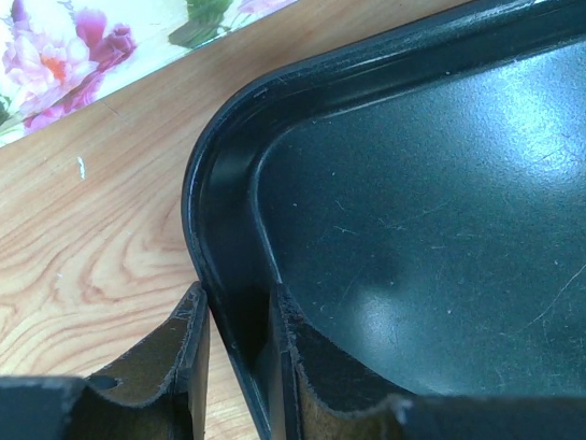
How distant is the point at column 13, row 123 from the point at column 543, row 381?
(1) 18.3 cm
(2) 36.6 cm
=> 1
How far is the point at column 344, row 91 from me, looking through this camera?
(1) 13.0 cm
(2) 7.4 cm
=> 1
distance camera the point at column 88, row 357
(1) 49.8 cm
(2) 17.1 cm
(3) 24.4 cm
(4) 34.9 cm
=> 2
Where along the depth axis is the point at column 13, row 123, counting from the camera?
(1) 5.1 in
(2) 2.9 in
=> 1
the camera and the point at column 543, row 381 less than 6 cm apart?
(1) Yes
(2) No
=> 2
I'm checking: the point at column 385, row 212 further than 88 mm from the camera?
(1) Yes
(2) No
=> 1
